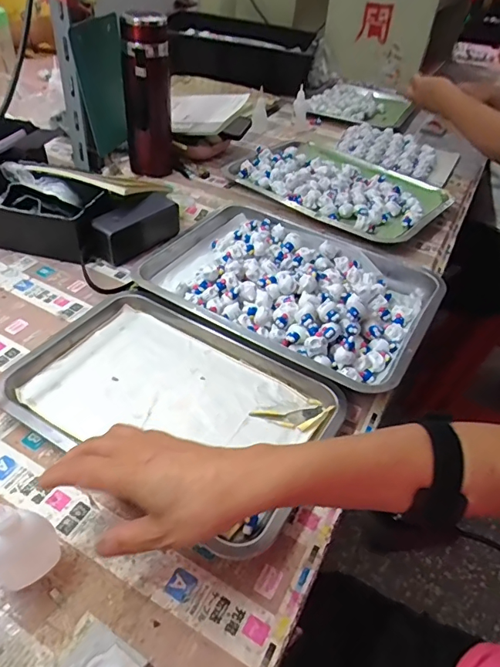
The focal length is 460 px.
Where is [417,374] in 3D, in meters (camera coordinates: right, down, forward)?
(0.452, 0.110, 1.251)

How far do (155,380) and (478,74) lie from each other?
1.259m

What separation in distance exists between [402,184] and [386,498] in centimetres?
61.7

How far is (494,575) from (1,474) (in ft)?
3.659

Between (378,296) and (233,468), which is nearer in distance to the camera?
(233,468)

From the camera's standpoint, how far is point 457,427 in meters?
0.343

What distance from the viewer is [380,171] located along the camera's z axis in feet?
2.747

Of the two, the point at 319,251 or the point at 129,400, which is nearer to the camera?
the point at 129,400

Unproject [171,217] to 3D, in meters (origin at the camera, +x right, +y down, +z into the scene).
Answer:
(-0.117, -0.173, 0.689)

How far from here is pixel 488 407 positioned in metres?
1.211

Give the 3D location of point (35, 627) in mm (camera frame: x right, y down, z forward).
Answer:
(-150, 206, 323)

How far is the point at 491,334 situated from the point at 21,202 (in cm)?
96.2

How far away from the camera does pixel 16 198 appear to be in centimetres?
61.7

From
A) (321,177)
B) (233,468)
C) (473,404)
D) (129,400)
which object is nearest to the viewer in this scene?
(233,468)

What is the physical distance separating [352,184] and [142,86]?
1.186 ft

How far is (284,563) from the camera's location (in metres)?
0.371

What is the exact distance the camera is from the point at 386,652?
419 millimetres

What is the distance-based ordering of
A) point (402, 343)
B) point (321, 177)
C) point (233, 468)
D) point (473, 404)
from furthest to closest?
point (473, 404) > point (321, 177) > point (402, 343) > point (233, 468)

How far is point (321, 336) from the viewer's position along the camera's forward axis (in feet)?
1.682

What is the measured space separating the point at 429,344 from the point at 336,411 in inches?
30.79

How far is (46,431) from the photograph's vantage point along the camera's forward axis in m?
0.419

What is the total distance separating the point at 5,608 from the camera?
0.331 m

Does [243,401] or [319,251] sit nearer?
[243,401]
